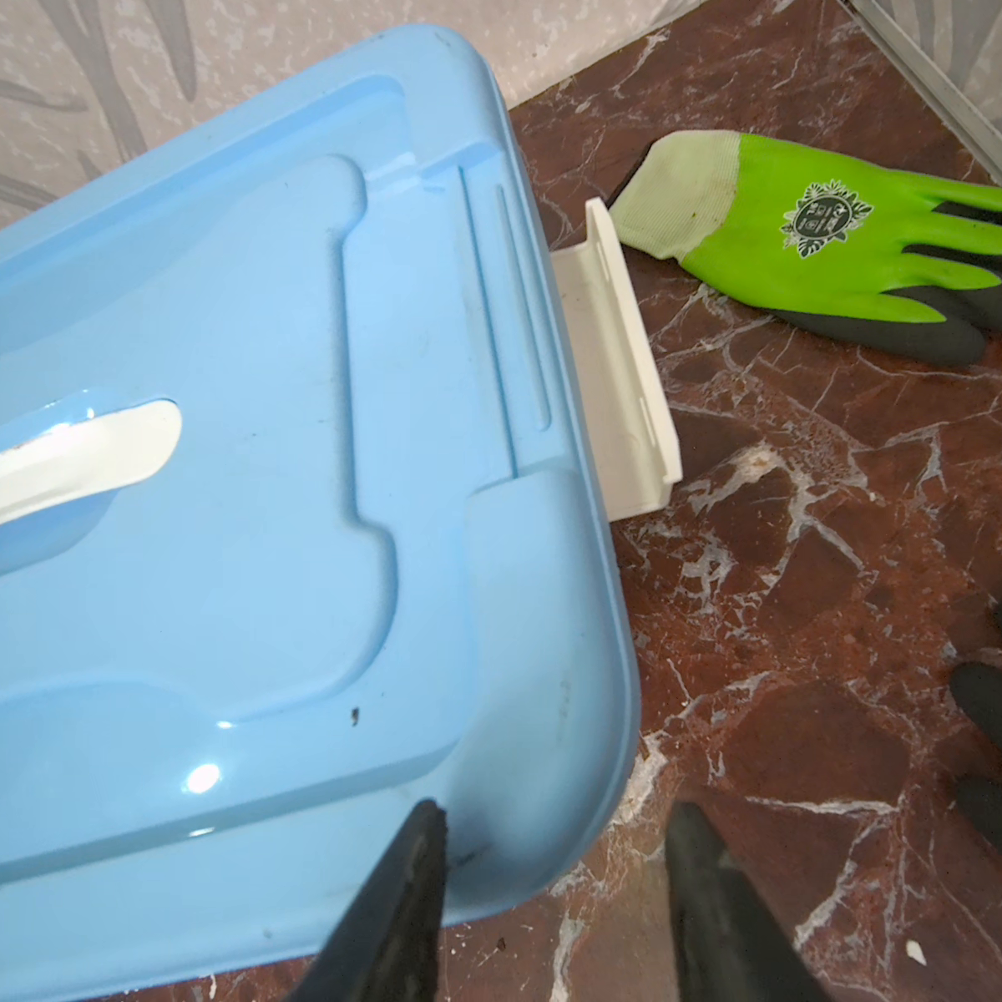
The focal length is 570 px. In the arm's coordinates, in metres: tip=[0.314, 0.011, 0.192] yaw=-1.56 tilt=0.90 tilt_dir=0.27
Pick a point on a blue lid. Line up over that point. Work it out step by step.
Blue lid: pixel (116, 721)
Where the gripper would land: (543, 827)
Error right in the picture ≈ -0.110 m
Error up in the picture ≈ 0.018 m
Picture right, in the arm's axes = (cos(yaw), sin(yaw)) = (cos(-1.56), sin(-1.56)) = (0.011, -1.000)
Picture up, in the arm's axes = (-sin(yaw), cos(yaw)) = (1.000, 0.011)
Move = error right * picture right + error up * picture up = -0.110 * (0.011, -1.000) + 0.018 * (1.000, 0.011) = (0.017, 0.110) m
New position = tip + move = (0.314, 0.011) + (0.017, 0.110) = (0.331, 0.121) m
Length of the move = sqrt(0.017^2 + 0.110^2) = 0.111 m
Lined up already (within 0.02 m)? 0.111 >= 0.02, so no
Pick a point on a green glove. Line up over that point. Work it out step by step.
Green glove: pixel (890, 259)
Where the gripper would land: (543, 827)
Error right in the picture ≈ 0.134 m
Error up in the picture ≈ 0.226 m
Picture right, in the arm's axes = (cos(yaw), sin(yaw)) = (cos(-1.56), sin(-1.56)) = (0.011, -1.000)
Picture up, in the arm's axes = (-sin(yaw), cos(yaw)) = (1.000, 0.011)
Move = error right * picture right + error up * picture up = 0.134 * (0.011, -1.000) + 0.226 * (1.000, 0.011) = (0.227, -0.132) m
New position = tip + move = (0.314, 0.011) + (0.227, -0.132) = (0.541, -0.121) m
Length of the move = sqrt(0.227^2 + (-0.132)^2) = 0.263 m
Lined up already (within 0.02 m)? 0.263 >= 0.02, so no
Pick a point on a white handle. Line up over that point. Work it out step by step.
White handle: pixel (105, 453)
Where the gripper would land: (543, 827)
Error right in the picture ≈ -0.134 m
Error up in the picture ≈ 0.087 m
Picture right, in the arm's axes = (cos(yaw), sin(yaw)) = (cos(-1.56), sin(-1.56)) = (0.011, -1.000)
Picture up, in the arm's axes = (-sin(yaw), cos(yaw)) = (1.000, 0.011)
Move = error right * picture right + error up * picture up = -0.134 * (0.011, -1.000) + 0.087 * (1.000, 0.011) = (0.086, 0.135) m
New position = tip + move = (0.314, 0.011) + (0.086, 0.135) = (0.400, 0.146) m
Length of the move = sqrt(0.086^2 + 0.135^2) = 0.160 m
Lined up already (within 0.02 m)? 0.160 >= 0.02, so no
